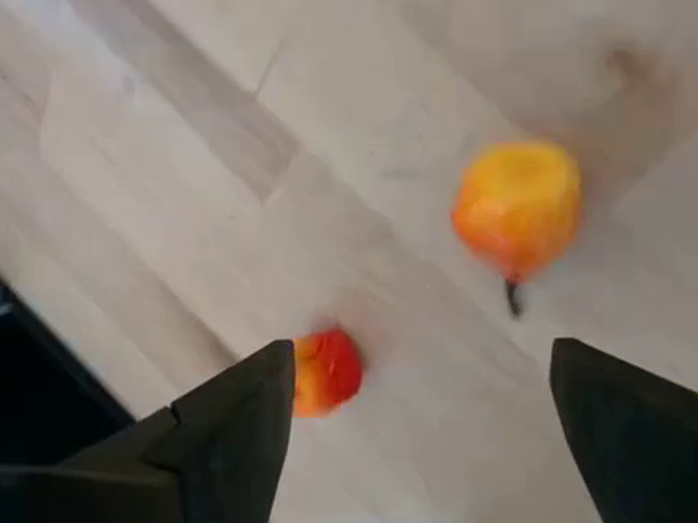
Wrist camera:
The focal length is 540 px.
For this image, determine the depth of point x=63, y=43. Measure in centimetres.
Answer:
21.1 cm
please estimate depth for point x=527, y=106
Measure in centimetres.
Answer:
13.6 cm
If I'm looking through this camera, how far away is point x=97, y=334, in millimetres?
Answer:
286 mm
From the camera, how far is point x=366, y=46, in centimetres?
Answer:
15.1 cm
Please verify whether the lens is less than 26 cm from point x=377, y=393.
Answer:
Yes
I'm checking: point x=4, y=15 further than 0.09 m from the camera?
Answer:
Yes
